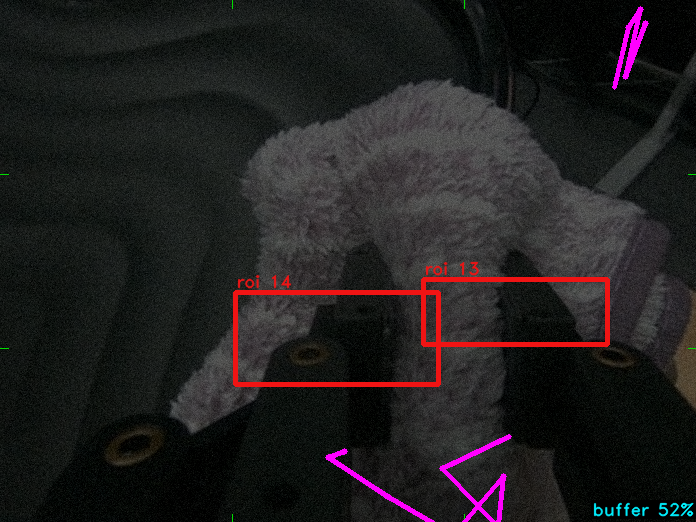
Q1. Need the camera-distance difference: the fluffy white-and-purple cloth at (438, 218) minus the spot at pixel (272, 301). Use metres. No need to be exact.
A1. About -0.03 metres.

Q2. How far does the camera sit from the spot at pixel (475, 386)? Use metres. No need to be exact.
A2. Estimated at 0.08 metres.

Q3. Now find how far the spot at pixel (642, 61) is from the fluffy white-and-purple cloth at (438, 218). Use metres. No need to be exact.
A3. 2.05 metres

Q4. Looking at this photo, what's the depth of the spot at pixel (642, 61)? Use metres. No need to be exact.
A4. Around 1.67 metres.

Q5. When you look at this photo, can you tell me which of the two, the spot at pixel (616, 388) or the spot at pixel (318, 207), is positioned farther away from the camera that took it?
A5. The spot at pixel (318, 207) sits farther back.

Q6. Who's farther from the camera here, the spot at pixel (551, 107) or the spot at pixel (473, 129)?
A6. The spot at pixel (551, 107) is more distant.

